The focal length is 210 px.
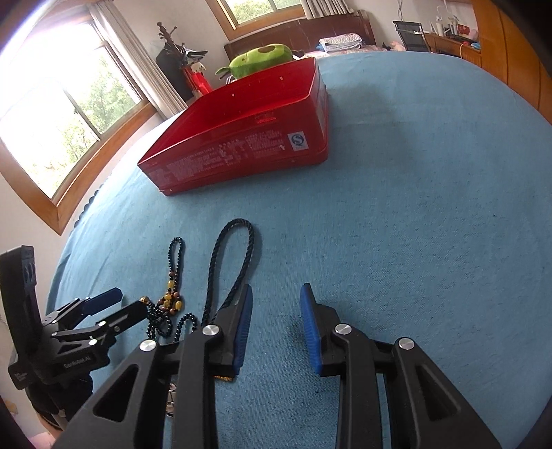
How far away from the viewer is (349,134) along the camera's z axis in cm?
20.5

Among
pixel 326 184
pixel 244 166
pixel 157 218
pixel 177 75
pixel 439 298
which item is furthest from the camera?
pixel 177 75

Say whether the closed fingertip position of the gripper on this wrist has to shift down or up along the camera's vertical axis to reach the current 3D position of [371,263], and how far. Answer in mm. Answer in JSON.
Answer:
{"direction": "up", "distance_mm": 18}

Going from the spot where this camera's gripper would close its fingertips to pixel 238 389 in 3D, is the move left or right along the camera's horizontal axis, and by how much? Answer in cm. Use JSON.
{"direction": "left", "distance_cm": 2.6}

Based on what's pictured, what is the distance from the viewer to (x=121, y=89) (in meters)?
1.259

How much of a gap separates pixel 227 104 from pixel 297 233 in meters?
0.345

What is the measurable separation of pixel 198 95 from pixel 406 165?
2469 millimetres

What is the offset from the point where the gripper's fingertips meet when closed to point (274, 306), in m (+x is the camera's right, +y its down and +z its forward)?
(-0.002, 0.011, 0.007)

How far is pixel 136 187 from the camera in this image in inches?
14.61

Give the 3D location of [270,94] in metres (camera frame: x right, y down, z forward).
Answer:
(-0.009, -0.259, 0.331)

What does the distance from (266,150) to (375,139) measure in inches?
4.48

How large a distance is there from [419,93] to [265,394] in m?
0.403

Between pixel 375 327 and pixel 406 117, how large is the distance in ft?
0.774

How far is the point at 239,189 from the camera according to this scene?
0.712 feet

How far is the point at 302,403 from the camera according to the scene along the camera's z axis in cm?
9.4

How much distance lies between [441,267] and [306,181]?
13.4 centimetres

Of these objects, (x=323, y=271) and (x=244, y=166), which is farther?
(x=244, y=166)

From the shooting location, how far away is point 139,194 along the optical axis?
337mm

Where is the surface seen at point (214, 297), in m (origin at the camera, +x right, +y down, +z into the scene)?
(-0.048, 0.049, 0.157)

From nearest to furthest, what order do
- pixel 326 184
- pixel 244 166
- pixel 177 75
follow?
pixel 326 184 < pixel 244 166 < pixel 177 75

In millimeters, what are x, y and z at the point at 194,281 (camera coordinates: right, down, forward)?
(-71, 40, 173)

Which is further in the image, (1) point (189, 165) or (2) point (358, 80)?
(2) point (358, 80)

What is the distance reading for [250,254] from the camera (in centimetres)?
16.4

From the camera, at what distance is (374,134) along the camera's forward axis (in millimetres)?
191

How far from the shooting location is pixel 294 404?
9.6 cm

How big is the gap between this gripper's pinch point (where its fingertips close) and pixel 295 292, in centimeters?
1.4
